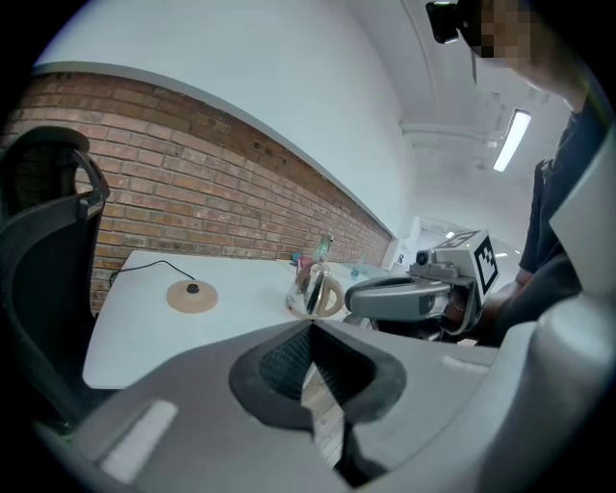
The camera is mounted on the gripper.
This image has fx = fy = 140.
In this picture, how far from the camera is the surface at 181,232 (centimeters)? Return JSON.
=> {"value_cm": 54.1}
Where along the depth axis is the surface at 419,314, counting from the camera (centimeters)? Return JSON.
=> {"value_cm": 11.6}
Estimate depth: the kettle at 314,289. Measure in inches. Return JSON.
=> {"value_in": 18.8}
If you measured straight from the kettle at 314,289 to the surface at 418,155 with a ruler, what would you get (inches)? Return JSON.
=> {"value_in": 134.6}
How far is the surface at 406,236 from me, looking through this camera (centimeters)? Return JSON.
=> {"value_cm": 298.1}
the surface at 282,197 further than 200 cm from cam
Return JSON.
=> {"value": false}
